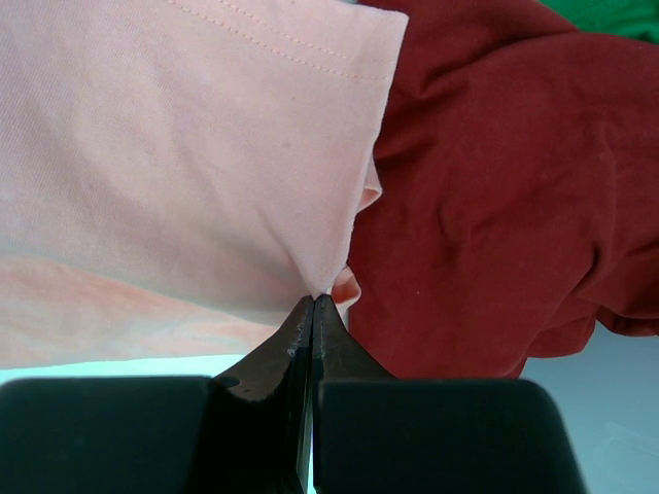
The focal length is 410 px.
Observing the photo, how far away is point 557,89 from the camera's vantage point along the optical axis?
201mm

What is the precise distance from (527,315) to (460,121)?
136 mm

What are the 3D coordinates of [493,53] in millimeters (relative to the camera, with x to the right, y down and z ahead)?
(69, -84, 173)

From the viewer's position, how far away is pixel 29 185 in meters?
0.130

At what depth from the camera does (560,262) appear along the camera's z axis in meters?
0.232

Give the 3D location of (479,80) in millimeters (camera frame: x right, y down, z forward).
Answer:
(62, -71, 170)

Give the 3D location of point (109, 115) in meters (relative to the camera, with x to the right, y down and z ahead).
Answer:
(-0.072, -0.043, 0.130)

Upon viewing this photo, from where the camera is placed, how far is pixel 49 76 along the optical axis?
0.399 feet

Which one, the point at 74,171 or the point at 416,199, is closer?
the point at 74,171

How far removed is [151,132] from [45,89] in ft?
0.103

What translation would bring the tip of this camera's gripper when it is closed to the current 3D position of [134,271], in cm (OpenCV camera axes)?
(-6.8, -1.1, 0.1)

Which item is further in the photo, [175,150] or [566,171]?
[566,171]

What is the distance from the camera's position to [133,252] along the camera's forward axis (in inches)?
5.75

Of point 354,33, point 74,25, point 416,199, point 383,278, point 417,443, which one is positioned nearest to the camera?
point 417,443

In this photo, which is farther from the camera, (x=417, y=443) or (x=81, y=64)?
(x=81, y=64)

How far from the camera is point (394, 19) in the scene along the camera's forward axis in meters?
0.140

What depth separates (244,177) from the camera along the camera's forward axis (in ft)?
0.484

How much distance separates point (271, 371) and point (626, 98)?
0.802 ft

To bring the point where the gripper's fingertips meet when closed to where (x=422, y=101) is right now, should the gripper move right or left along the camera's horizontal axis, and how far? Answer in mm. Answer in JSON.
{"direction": "right", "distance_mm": 44}

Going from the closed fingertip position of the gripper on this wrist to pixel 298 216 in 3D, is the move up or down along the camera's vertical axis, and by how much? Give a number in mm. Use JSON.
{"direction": "up", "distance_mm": 32}

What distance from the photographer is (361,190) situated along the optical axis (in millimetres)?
155

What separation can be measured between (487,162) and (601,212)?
3.10 inches

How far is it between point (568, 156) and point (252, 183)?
0.176 m

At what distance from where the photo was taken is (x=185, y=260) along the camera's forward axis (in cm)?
15.2

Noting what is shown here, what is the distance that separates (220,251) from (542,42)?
169mm

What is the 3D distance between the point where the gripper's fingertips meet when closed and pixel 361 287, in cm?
8.0

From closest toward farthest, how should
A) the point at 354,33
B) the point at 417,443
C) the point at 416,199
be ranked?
the point at 417,443, the point at 354,33, the point at 416,199
